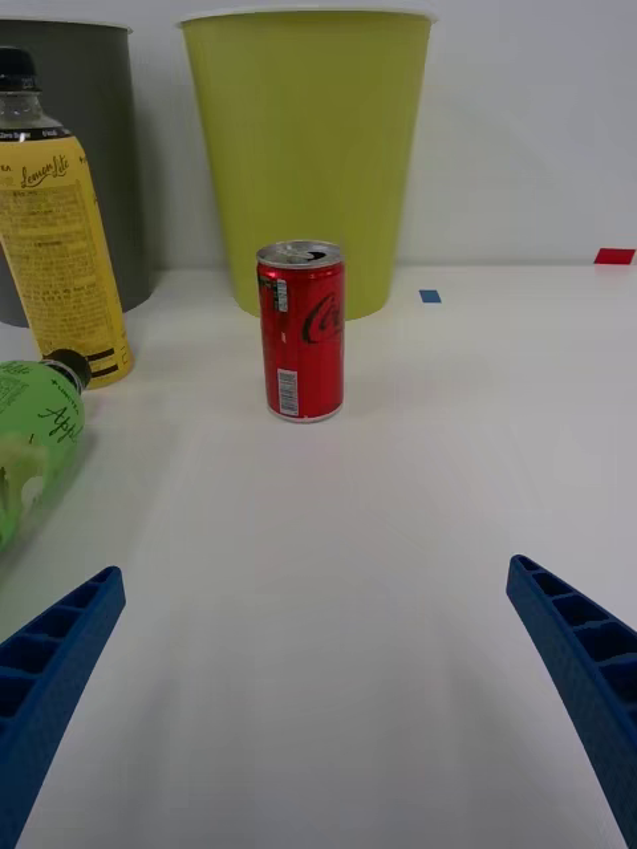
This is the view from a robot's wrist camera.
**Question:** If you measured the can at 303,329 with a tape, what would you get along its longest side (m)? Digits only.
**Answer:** 0.111

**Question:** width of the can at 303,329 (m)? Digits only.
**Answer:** 0.049

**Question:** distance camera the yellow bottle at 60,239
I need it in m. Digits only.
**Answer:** 0.326

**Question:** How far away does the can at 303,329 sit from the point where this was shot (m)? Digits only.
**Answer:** 0.301

